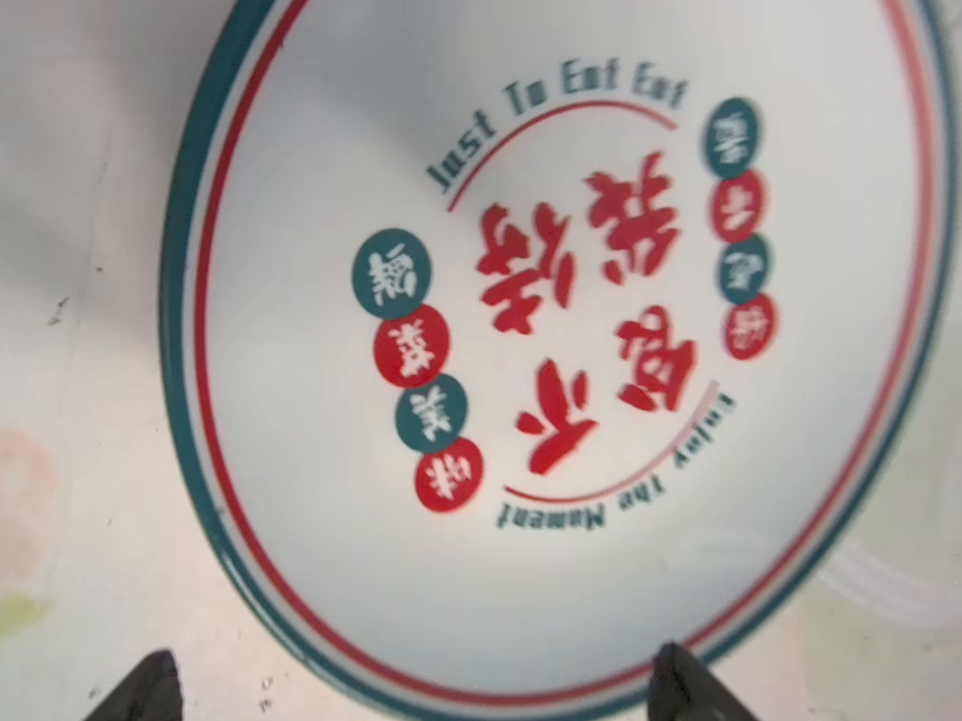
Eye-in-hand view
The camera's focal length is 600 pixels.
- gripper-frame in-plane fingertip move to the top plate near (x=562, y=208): Right: 3.6cm, up: 4.3cm
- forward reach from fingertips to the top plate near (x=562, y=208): 8.0cm
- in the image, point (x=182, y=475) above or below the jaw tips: Above
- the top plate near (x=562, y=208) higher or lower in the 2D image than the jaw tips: Higher
